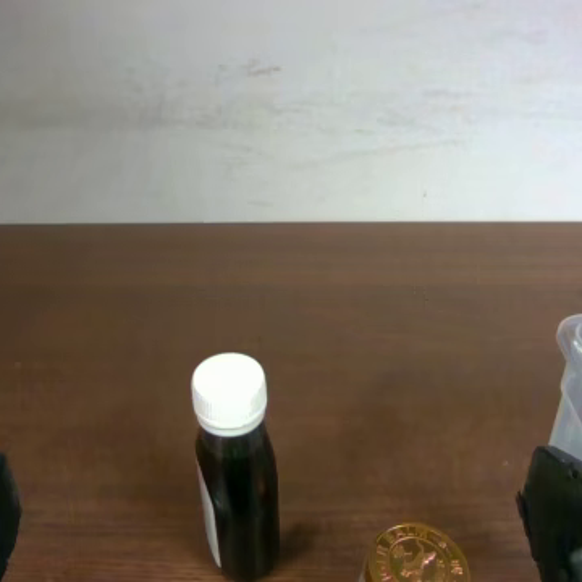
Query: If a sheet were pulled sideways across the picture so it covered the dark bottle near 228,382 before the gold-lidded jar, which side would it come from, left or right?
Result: left
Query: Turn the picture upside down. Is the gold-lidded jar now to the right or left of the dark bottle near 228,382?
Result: left
